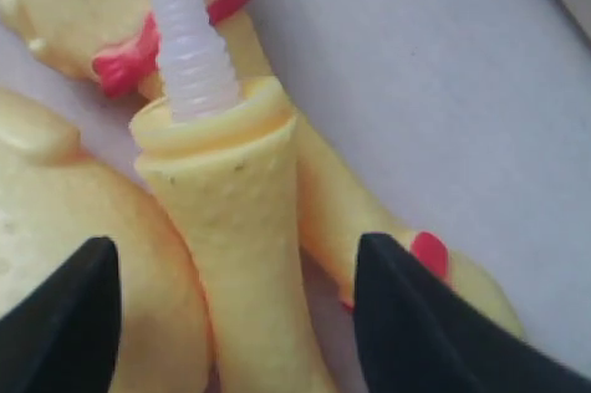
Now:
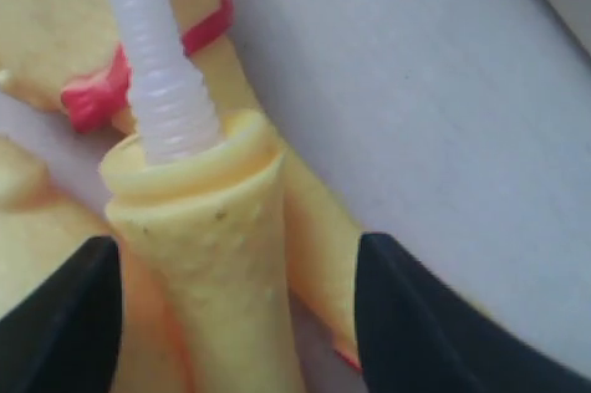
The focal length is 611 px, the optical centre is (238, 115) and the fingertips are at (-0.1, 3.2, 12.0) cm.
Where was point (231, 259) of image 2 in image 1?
[248, 208]
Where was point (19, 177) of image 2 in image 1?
[55, 136]
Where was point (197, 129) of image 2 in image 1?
[220, 90]
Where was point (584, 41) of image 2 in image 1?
[583, 22]
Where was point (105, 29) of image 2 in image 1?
[136, 0]
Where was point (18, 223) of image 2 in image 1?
[55, 177]
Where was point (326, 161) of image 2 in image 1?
[335, 132]
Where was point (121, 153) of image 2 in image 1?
[149, 113]
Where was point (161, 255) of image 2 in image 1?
[185, 204]
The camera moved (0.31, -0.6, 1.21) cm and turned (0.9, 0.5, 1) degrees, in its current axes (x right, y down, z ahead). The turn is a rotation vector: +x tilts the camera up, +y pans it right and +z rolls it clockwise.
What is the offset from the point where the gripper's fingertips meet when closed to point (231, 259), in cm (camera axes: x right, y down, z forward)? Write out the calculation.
In image 1: (248, 208)
Lens distortion: small
Corrected for the turn = (248, 208) rotated by (-0.9, -0.5, -1) degrees = (244, 218)
Shift in y = 218 - 259 = -41 px
Pixels from centre = 218 - 115 = 103 px
Depth = (focal length * move down - pixels from centre * move ahead) / shift = (611 * (-0.6) - 103 * 1.21) / (-41) = (-366.6 - 124.63) / (-41) = -491.23 / (-41) = 12.0 cm
Right of the camera = (x - centre x) * depth / focal length = (231 - 238) * 12.0 / 611 = -0.1 cm
Down from the camera = (y - centre y) * depth / focal length = (259 - 115) * 12.0 / 611 = 2.8 cm
From the fingertips = (right, down, depth) - fingertips = (-0.1, 2.8, 12.0) - (-0.1, 3.2, 12.0) = (0.0, -0.4, 0.0) cm
Between the fingers? yes
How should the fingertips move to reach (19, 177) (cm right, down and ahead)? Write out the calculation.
In image 1: (55, 136)
Lens distortion: small
Corrected for the turn = (55, 136) rotated by (-0.9, -0.5, -1) degrees = (50, 149)
Shift in x = 50 - 19 = 31 px
Pixels from centre = 50 - 238 = -188 px
Depth = (focal length * move right - pixels from centre * move ahead) / shift = (611 * 0.31 - (-188) * 1.21) / 31 = (189.41 - (-227.48)) / 31 = 416.89 / 31 = 13.4 cm
Right of the camera = (x - centre x) * depth / focal length = (19 - 238) * 13.4 / 611 = -4.8 cm
Down from the camera = (y - centre y) * depth / focal length = (177 - 115) * 13.4 / 611 = 1.4 cm
From the fingertips = (right, down, depth) - fingertips = (-4.8, 1.4, 13.4) - (-0.1, 3.2, 12.0) = (-4.7, -1.8, 1.4) cm
Between the fingers? no
